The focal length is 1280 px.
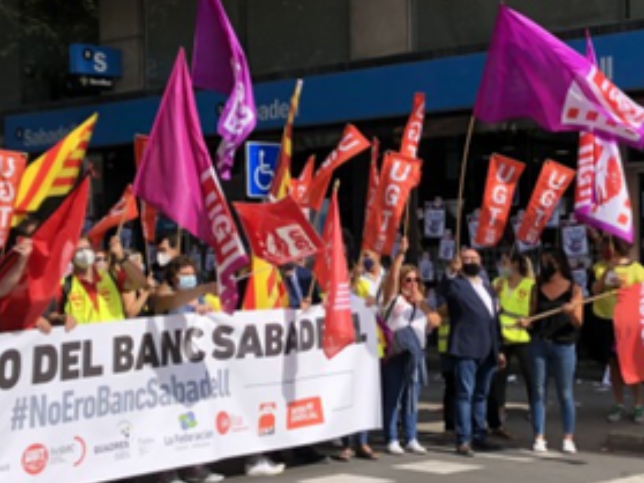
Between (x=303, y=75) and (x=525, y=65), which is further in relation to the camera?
(x=303, y=75)

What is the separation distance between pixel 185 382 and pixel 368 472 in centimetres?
163

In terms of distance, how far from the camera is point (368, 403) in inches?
429

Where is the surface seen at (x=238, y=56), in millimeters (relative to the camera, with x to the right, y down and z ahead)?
(-720, -1596, 11089)

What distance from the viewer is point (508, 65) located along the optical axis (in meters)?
12.0

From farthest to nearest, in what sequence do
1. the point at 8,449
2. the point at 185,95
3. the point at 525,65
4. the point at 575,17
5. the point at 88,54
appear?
the point at 88,54 → the point at 575,17 → the point at 525,65 → the point at 185,95 → the point at 8,449

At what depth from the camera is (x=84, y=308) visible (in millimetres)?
10220

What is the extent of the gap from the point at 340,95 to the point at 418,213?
1.88 meters

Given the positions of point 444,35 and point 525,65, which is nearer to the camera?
point 525,65

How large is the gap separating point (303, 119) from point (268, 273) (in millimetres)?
6759

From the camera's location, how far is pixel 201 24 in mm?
11322

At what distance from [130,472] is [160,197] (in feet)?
6.90

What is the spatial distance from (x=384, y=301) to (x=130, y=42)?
34.3 ft

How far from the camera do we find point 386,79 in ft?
54.2

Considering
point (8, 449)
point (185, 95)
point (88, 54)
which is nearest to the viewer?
point (8, 449)

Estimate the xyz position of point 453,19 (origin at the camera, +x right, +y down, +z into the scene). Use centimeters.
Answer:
(168, -284, 1656)

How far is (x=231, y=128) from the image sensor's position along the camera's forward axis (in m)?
11.2

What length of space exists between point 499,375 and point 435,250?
5.29 m

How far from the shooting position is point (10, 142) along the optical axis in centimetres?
2135

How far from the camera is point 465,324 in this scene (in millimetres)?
10939

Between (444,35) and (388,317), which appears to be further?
(444,35)

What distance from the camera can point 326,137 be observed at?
17716mm

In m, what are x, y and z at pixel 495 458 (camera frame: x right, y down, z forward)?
(1.43, 1.80, 10.67)
